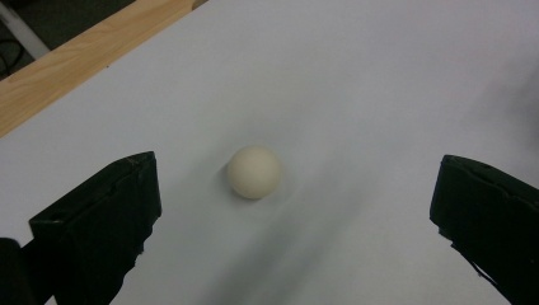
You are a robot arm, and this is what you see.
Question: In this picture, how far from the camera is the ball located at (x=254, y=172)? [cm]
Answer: Roughly 19 cm

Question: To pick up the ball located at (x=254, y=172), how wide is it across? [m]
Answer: Roughly 0.04 m

